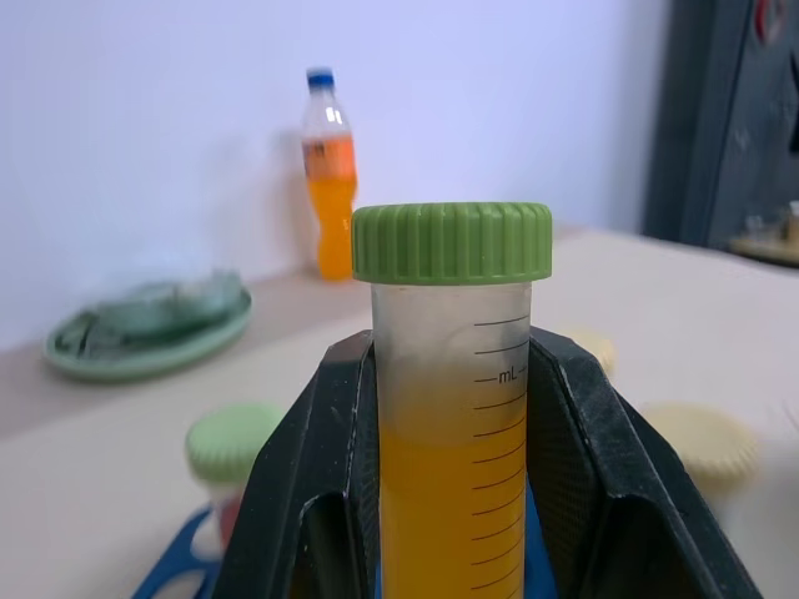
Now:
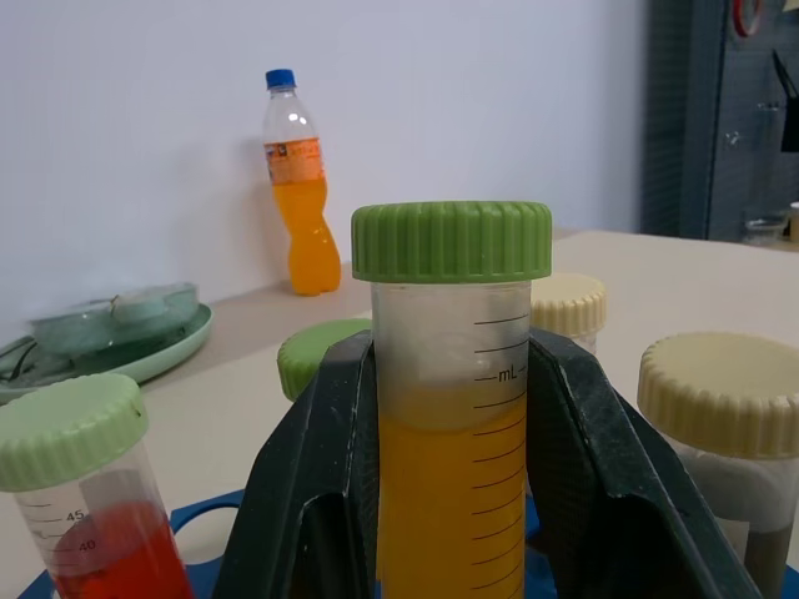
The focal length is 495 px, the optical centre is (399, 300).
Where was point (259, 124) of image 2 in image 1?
[297, 118]
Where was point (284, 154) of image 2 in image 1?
[320, 149]
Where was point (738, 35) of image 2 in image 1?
[758, 37]
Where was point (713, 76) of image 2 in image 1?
[729, 78]
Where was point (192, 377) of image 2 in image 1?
[240, 359]
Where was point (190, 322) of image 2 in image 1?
[233, 308]
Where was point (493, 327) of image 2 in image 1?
moved
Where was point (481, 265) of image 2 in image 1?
moved
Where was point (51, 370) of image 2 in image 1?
[114, 345]
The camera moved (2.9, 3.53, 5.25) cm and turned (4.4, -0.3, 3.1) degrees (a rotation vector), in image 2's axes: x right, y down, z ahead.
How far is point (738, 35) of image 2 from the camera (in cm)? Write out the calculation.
Same point in image 1: (758, 37)
Lens distortion: small
Without the rotation = (758, 37) rotated by (-4.4, 0.3, -3.1) degrees = (735, 65)
Parallax in y = 65 - 35 = 30 px
Pixels from centre = 65 - 300 = -235 px
Depth = (focal length × move down - pixels from centre × move ahead) / parallax = (495 × 3.53 - (-235) × 5.25) / 30 = (1747.35 - (-1233.75)) / 30 = 2981.1 / 30 = 99.4 cm
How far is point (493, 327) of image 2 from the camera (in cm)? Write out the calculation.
Same point in image 1: it moved, so can't triangulate
Depth ≈ 8.3 cm
